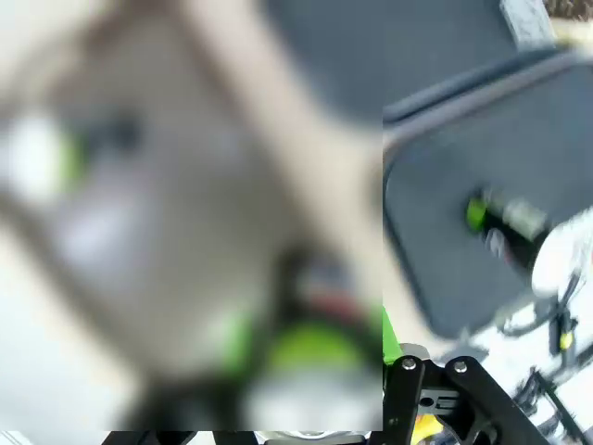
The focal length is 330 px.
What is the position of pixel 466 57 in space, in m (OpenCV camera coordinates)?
(0.142, -0.159, 0.238)

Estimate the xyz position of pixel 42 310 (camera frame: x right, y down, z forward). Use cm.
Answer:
(-33.3, 8.9, 32.9)

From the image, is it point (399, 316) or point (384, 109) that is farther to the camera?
point (399, 316)

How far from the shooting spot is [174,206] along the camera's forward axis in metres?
0.283

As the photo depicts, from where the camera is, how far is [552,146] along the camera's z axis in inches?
10.83

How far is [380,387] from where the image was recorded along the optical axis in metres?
0.098

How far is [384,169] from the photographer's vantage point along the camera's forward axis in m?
0.281

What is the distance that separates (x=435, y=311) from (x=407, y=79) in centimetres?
24.7

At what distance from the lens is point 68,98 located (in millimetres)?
231

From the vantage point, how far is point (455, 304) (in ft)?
1.156

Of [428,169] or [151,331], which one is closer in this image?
[428,169]

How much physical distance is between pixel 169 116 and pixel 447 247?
0.289 metres

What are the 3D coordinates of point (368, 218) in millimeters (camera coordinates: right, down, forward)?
(59, -20, 301)

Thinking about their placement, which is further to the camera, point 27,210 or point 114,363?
point 114,363

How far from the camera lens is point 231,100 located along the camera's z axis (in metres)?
0.248

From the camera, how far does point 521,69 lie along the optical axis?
241mm

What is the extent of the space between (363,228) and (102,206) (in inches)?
9.79

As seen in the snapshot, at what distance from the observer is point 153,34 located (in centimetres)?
21.8

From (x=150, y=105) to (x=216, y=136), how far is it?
64 millimetres

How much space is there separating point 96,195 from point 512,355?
0.830m

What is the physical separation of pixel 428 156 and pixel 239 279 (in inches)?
8.30
